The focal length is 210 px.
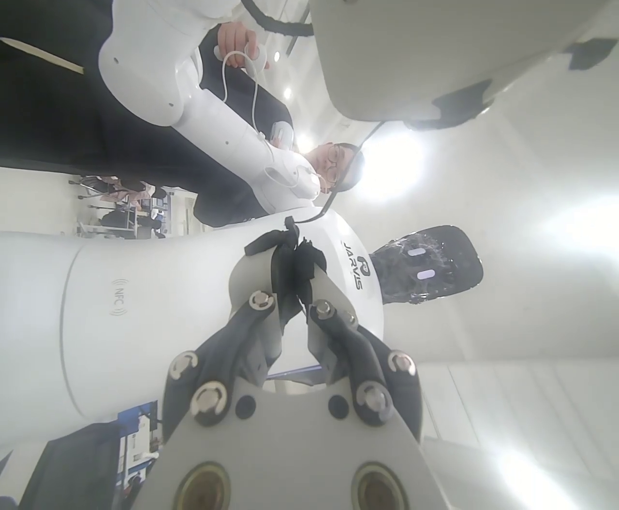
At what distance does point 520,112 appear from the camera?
3.22 m

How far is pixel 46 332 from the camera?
18.7cm

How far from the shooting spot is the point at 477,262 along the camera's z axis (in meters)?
0.44

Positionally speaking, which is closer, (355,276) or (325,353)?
(325,353)

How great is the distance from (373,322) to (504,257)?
462.5 cm

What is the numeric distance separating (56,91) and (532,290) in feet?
16.92

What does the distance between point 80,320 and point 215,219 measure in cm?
55.6

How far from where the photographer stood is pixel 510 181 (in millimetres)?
3368

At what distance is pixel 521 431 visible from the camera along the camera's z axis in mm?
3282

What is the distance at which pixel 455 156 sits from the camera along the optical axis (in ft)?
12.09

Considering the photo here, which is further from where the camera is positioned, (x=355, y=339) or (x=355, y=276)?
(x=355, y=276)

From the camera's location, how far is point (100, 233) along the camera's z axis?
336.2 cm

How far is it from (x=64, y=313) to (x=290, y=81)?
5834 mm

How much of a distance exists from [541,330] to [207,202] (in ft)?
16.16

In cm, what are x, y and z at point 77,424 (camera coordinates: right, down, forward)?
(-21.8, 17.0, 21.3)

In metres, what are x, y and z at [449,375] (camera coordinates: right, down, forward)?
(2.898, 2.343, 4.115)

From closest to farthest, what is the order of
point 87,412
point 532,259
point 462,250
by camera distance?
point 87,412, point 462,250, point 532,259

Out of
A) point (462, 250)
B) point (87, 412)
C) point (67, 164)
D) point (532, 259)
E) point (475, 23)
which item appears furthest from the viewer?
point (532, 259)

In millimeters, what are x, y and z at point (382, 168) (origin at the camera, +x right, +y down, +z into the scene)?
(1614, -1613, 4109)

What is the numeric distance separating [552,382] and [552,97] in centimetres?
395.4

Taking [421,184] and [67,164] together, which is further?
[421,184]

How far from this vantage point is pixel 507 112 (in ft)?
10.89

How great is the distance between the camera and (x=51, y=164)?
0.50m
